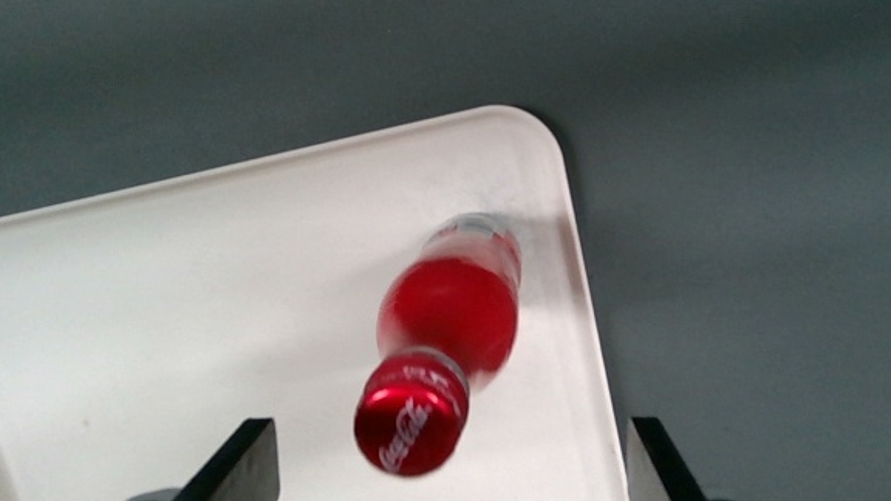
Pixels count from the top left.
<question>The tray @ column 172, row 310 stays put while the cap @ column 412, row 408 is moved to it. Is that move closer to the camera or farther from the camera? Return JSON.</question>
<answer>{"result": "farther"}</answer>
<question>I'm curious, is the cap @ column 412, row 408 narrower than 12 millimeters? Return JSON.</question>
<answer>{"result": false}</answer>
<question>To get to the bottle, does the cap @ column 412, row 408 need to travel up or down in the frame? Return JSON.</question>
<answer>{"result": "up"}</answer>
<question>The cap @ column 412, row 408 stays put; if you carried the tray @ column 172, row 310 there, would you move it right or left across the image? Return JSON.</question>
<answer>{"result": "right"}</answer>
